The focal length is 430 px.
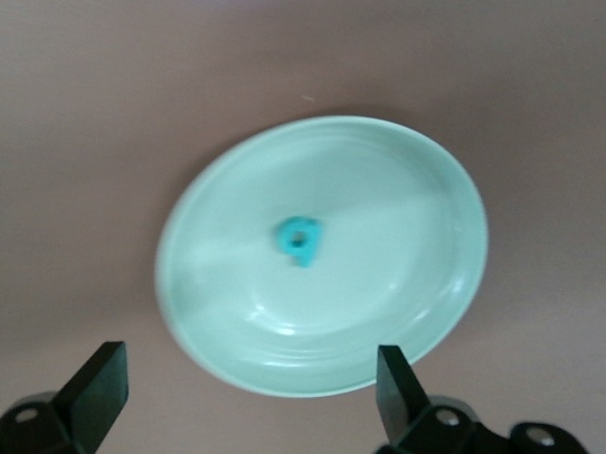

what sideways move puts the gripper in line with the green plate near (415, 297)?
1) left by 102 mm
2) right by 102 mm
2
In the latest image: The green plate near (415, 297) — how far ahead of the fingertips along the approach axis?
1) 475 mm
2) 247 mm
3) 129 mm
3
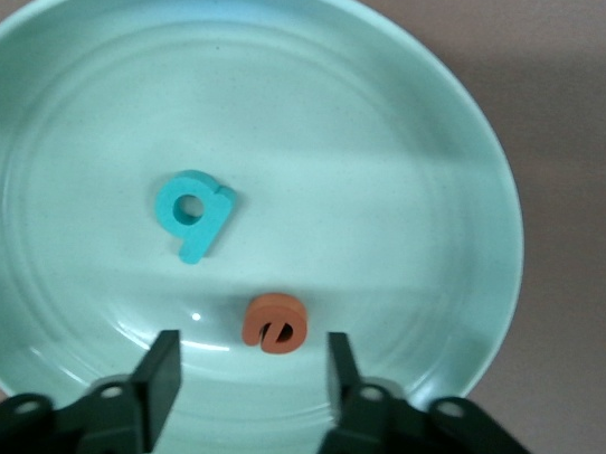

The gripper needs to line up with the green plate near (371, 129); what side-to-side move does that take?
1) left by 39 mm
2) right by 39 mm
2
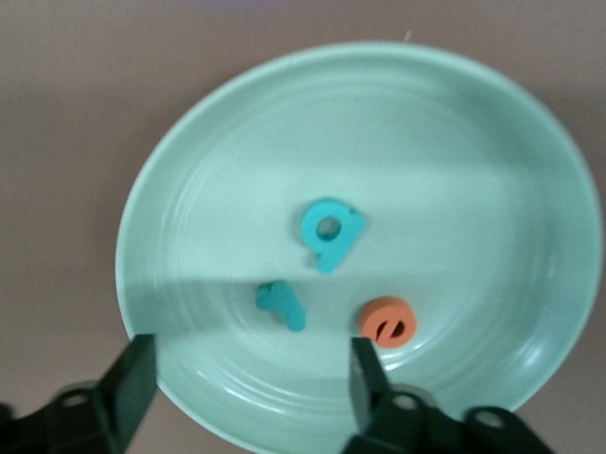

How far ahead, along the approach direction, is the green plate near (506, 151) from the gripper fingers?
18 mm
